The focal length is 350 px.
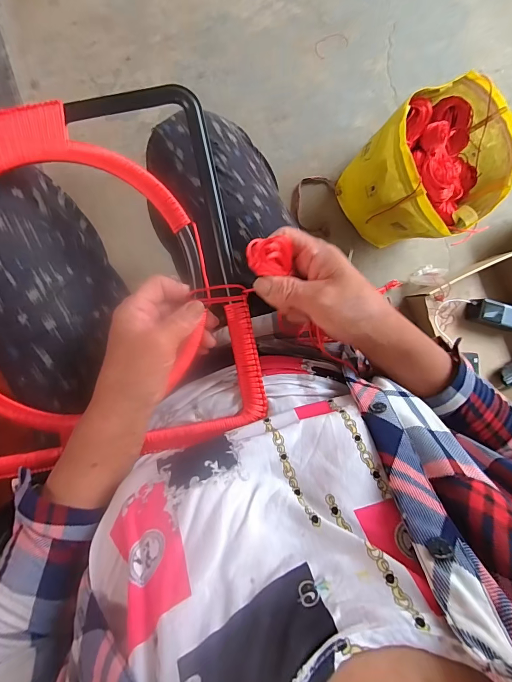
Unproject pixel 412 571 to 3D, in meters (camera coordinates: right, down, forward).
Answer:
(0.085, 0.125, 0.208)

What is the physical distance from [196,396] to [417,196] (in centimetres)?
50.7

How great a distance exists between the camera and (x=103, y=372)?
0.943 ft

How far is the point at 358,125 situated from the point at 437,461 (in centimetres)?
81.3

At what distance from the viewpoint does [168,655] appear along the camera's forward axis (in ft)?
0.641

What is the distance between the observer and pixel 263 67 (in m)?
0.732

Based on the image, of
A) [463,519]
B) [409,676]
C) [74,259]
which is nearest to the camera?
[409,676]

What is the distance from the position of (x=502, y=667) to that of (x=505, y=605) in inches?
1.52

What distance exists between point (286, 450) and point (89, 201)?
0.665m

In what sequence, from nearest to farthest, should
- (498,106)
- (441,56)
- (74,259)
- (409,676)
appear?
(409,676), (74,259), (498,106), (441,56)

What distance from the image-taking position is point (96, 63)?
67.9cm

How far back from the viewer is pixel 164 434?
34.0 cm

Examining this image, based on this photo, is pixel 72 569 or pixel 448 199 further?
pixel 448 199

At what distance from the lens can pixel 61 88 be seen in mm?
673

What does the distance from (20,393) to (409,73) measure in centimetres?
101.0

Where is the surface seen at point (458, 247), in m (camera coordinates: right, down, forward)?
(0.489, -0.233, 0.840)

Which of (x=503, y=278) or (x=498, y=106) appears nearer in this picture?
(x=498, y=106)

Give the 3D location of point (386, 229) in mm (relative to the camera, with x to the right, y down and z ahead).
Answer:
(273, -239, 718)

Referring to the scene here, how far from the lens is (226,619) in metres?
0.209

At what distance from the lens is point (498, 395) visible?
13.88 inches

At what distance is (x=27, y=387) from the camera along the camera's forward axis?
334 millimetres

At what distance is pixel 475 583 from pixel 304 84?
3.019 feet
